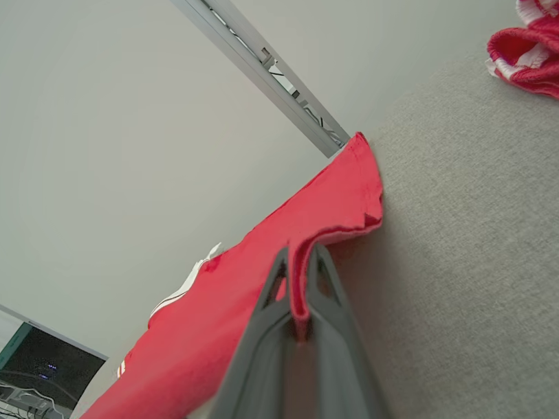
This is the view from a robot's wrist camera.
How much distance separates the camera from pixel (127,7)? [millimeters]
about 543 mm
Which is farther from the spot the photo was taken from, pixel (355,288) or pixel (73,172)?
pixel (73,172)
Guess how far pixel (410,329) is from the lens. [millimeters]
about 172 mm
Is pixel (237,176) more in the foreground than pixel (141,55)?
no
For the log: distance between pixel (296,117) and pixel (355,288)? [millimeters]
about 489 mm
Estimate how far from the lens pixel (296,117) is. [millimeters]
about 651 mm
